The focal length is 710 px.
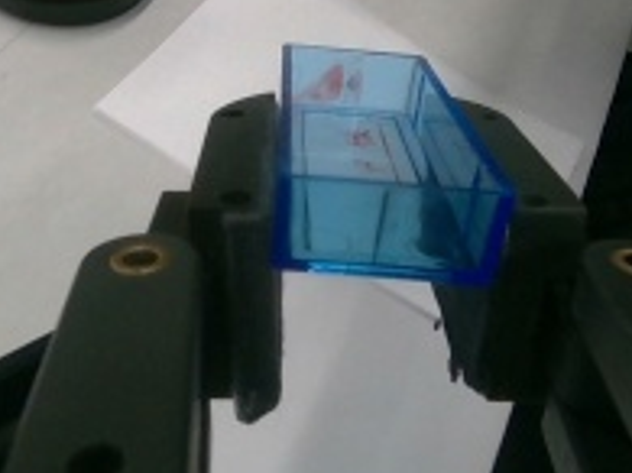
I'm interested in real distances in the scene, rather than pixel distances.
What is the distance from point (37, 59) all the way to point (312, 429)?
5.97 inches

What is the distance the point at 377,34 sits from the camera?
279mm

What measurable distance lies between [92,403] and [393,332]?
0.530ft

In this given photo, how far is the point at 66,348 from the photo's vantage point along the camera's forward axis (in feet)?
0.21

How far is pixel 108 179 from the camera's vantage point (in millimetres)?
218

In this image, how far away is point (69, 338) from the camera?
0.07 metres

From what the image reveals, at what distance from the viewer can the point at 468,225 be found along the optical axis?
0.287ft

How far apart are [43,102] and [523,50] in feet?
0.62

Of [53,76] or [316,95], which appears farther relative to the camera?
[53,76]

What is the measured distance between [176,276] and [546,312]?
1.88 inches

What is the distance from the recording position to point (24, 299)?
19.3 cm

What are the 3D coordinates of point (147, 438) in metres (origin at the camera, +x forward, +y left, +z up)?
(0.055, 0.013, -0.016)

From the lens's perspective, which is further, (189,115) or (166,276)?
(189,115)

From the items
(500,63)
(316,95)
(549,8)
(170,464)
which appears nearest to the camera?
(170,464)

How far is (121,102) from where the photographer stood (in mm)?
233

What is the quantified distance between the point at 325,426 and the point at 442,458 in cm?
3.4

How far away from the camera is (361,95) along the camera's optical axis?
131 millimetres

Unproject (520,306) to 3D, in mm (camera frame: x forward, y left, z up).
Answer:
(91, -26, -9)

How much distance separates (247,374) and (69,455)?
4.1 cm

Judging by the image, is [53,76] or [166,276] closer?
[166,276]

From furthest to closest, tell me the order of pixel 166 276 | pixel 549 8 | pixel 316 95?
pixel 549 8 > pixel 316 95 > pixel 166 276

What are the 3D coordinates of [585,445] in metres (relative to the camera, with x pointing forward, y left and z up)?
(0.082, -0.031, -0.024)

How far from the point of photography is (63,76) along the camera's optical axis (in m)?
0.23
